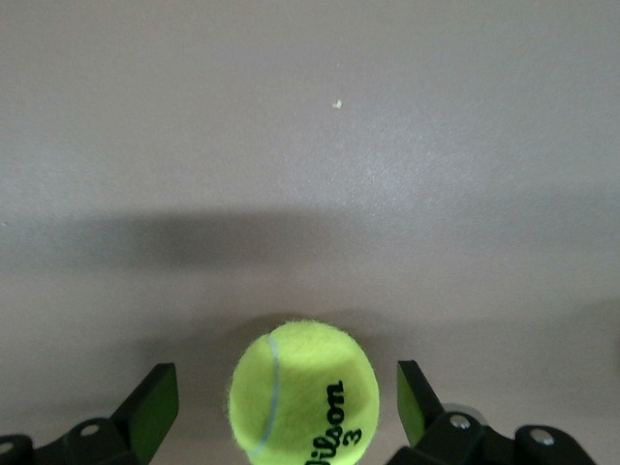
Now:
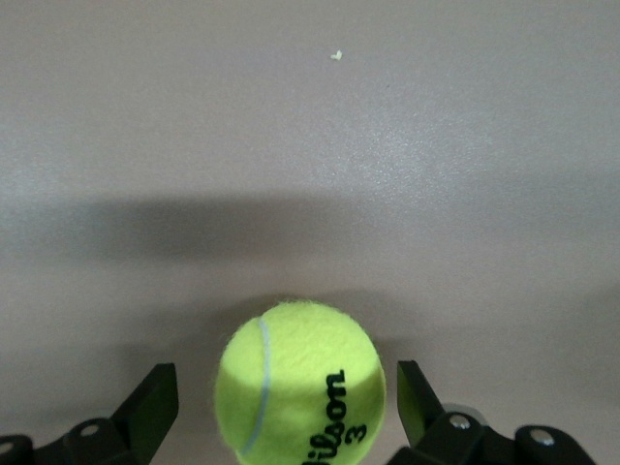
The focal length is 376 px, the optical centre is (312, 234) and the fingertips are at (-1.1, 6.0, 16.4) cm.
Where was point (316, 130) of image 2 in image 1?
[318, 167]
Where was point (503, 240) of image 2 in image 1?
[497, 254]
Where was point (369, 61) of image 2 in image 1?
[366, 108]
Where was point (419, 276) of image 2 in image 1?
[415, 285]
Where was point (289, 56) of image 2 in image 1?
[295, 105]
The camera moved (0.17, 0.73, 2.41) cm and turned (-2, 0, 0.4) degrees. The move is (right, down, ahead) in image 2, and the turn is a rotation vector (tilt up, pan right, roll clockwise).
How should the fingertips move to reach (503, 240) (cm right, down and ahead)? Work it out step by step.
Match in image 1: (497, 254)
Lens distortion: small
With the camera's turn undone = (497, 254) rotated by (2, 0, -0.4) degrees = (497, 240)
Shift in x = 497 - 503 = -6 px, too small to triangulate
Estimated depth ~ 17.7 cm
Right of the camera = (x - centre x) * depth / focal length = (503 - 312) * 17.7 / 376 = 9.0 cm
Down from the camera = (y - centre y) * depth / focal length = (240 - 234) * 17.7 / 376 = 0.3 cm
From the fingertips = (right, down, depth) - fingertips = (9.0, 0.3, 17.7) - (-1.1, 6.0, 16.4) = (10.1, -5.7, 1.3) cm
Between the fingers? no
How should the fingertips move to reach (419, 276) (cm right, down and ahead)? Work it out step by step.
Match in image 1: (415, 285)
Lens distortion: small
With the camera's turn undone = (415, 285) rotated by (2, 0, -0.4) degrees = (415, 271)
Shift in y = 271 - 276 = -5 px, too small to triangulate
Estimated depth ~ 17.8 cm
Right of the camera = (x - centre x) * depth / focal length = (419 - 312) * 17.8 / 376 = 5.1 cm
Down from the camera = (y - centre y) * depth / focal length = (276 - 234) * 17.8 / 376 = 2.0 cm
From the fingertips = (right, down, depth) - fingertips = (5.1, 2.0, 17.8) - (-1.1, 6.0, 16.4) = (6.2, -4.0, 1.4) cm
Between the fingers? no
